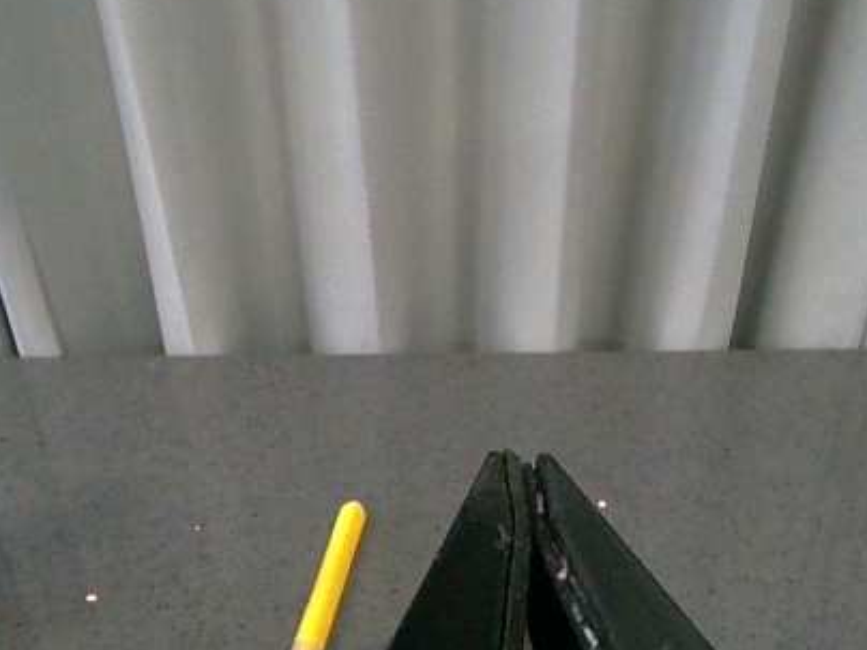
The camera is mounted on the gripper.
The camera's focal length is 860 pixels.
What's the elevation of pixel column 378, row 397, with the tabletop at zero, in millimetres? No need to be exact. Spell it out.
Zero millimetres
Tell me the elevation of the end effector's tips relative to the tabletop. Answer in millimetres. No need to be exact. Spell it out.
Two hundred eighty-six millimetres
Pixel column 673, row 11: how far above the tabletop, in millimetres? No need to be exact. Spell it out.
Two hundred forty-nine millimetres
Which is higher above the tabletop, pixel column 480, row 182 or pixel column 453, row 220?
Pixel column 480, row 182
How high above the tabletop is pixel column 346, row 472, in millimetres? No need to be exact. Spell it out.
Zero millimetres
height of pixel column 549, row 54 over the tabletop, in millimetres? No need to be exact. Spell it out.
Two hundred thirty-one millimetres
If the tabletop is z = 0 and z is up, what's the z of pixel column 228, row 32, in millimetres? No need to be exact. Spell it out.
Two hundred thirty-nine millimetres
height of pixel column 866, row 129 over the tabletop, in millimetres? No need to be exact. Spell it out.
One hundred eighty-one millimetres
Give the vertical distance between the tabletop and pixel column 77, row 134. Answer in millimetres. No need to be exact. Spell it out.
One hundred sixty-nine millimetres
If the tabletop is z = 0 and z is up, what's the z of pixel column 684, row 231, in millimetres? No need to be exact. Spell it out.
Ninety-eight millimetres
